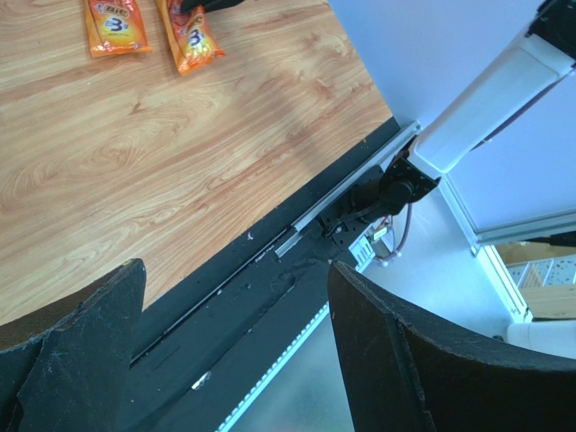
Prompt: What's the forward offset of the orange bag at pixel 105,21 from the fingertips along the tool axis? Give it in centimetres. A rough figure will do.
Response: Approximately 40 centimetres.

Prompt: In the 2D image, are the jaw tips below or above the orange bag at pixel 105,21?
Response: Below.

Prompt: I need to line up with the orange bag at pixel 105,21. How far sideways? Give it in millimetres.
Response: Left by 161 millimetres.

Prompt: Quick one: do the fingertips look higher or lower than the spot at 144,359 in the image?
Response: Higher.

